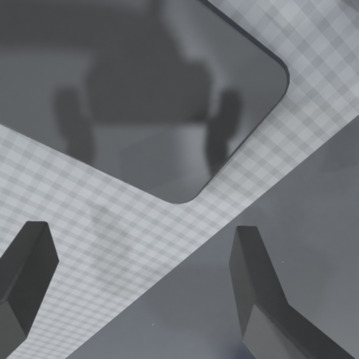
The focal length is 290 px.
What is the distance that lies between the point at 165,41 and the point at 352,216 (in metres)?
0.130

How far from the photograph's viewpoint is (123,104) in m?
0.103

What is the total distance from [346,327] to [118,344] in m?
0.175

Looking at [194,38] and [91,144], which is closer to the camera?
[194,38]

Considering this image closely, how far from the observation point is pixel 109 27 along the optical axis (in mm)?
88

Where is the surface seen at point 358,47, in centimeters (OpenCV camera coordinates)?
(6.3, -4.7, 10.2)

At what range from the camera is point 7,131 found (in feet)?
0.381

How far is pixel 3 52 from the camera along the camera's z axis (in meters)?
0.091

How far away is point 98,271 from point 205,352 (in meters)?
0.131

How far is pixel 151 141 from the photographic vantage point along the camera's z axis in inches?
4.41

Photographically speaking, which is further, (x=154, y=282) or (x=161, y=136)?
(x=154, y=282)

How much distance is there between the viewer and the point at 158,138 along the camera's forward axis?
0.111 metres

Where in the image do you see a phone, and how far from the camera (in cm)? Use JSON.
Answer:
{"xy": [136, 87], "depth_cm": 9.9}

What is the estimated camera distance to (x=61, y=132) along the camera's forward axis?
0.355ft

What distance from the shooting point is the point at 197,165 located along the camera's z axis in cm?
11.9

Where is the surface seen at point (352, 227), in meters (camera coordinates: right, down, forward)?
(0.094, 0.026, 0.157)

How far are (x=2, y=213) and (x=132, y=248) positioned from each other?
0.217 feet

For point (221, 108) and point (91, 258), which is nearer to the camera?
point (221, 108)
